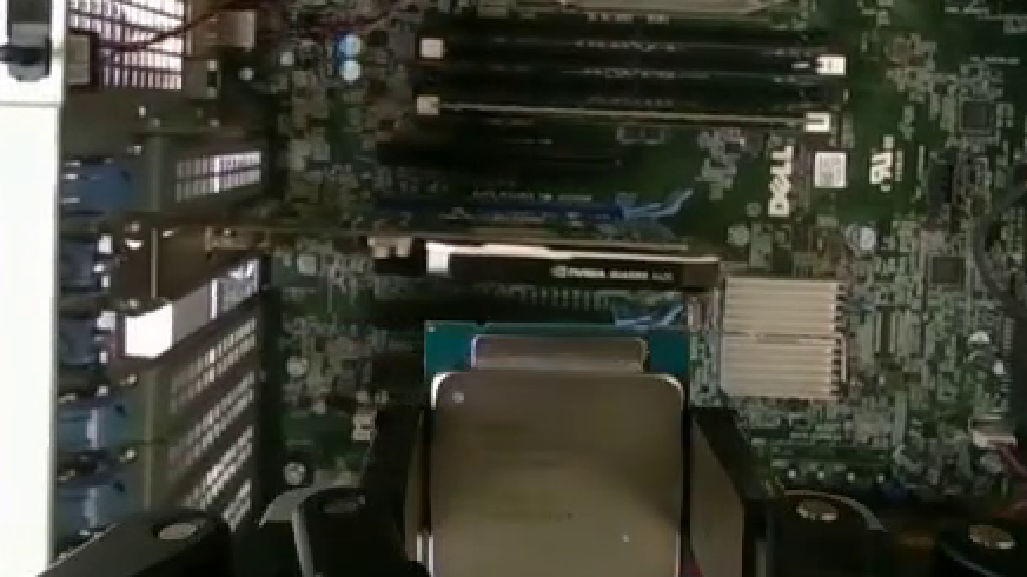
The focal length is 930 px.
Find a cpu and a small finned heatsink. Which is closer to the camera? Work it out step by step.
Cpu: at (554, 486), depth: about 15.7 cm
Small finned heatsink: at (778, 335), depth: about 34.6 cm
Depths: 15.7 < 34.6
Closer to the camera: cpu
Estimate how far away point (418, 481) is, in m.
0.144
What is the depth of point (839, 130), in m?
0.348
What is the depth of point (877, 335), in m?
0.351
